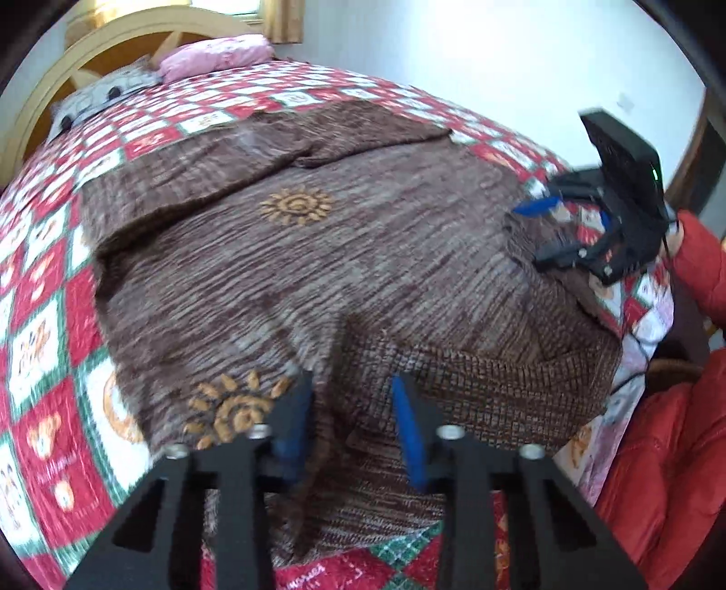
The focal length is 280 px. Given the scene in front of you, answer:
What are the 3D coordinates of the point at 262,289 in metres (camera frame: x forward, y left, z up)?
(0.155, 0.053, 0.011)

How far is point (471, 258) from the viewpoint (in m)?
0.195

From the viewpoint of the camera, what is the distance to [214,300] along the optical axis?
0.147 meters

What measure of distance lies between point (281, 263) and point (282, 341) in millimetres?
55

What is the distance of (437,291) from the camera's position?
0.566ft

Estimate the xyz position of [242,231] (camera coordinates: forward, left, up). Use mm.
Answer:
(183, 80, 55)

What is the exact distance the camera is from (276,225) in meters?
0.190

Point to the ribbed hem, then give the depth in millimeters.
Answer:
(477, 377), 136 millimeters

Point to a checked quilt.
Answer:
[41,318]

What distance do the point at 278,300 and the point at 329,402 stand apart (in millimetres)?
67

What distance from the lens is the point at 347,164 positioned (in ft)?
0.829

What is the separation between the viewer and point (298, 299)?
0.155 meters

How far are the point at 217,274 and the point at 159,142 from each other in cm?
33.0

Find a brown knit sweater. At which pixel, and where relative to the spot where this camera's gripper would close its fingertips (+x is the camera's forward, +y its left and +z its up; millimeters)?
(318, 254), offset (46, 23, 70)

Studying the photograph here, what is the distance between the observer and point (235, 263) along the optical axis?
16.5cm

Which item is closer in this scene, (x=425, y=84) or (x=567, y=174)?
(x=567, y=174)

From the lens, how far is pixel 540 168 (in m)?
0.375

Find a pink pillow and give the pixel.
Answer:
[213,57]

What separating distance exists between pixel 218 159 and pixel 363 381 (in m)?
0.266

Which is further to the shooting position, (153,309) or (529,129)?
(529,129)

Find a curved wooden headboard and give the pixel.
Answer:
[55, 77]
